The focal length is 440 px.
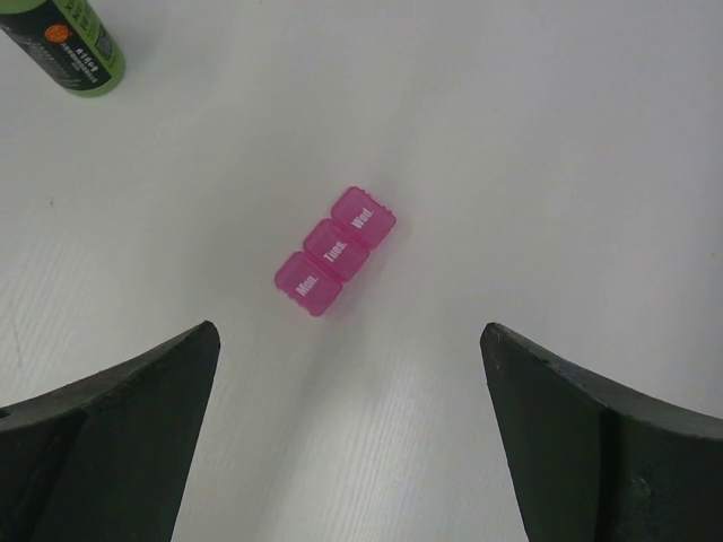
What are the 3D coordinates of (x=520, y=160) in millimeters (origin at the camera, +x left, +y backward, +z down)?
(-121, -335, -87)

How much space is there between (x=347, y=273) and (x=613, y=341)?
0.20 metres

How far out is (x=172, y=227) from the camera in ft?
0.99

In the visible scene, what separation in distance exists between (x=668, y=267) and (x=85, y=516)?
0.39 m

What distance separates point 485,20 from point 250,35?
18.5 cm

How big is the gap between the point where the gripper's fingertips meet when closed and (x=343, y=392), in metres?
0.16

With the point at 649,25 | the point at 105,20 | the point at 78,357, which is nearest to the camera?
the point at 78,357

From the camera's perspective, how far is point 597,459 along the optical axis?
0.08 metres

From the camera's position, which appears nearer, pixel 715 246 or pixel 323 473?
pixel 323 473

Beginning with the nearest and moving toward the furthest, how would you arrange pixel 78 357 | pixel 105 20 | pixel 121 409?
1. pixel 121 409
2. pixel 78 357
3. pixel 105 20

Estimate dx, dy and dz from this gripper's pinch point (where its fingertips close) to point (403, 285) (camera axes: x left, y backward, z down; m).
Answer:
(-0.034, -0.163, -0.013)

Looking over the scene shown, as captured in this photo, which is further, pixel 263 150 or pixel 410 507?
pixel 263 150

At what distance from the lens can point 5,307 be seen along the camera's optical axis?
28.4 cm

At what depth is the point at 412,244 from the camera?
1.042 feet

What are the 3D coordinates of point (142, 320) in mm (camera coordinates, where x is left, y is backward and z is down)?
(145, -292, 30)

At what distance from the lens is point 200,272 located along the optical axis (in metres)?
0.30

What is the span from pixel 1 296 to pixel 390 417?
0.27 m

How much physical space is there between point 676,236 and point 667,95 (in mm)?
119

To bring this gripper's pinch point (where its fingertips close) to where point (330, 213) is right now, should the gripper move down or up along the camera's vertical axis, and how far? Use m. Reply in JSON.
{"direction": "up", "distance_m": 0.060}

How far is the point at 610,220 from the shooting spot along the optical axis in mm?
335

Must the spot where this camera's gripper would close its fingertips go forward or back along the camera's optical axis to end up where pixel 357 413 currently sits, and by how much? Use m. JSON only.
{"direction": "forward", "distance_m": 0.147}

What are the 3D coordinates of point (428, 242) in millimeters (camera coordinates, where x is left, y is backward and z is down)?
(-48, -319, -23)

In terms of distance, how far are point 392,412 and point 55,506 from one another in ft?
0.80

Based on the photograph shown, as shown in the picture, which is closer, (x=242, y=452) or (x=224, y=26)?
(x=242, y=452)

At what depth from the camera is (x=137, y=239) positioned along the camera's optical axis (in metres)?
0.30

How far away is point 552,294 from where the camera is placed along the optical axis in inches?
12.67

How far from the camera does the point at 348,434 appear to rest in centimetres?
29.3
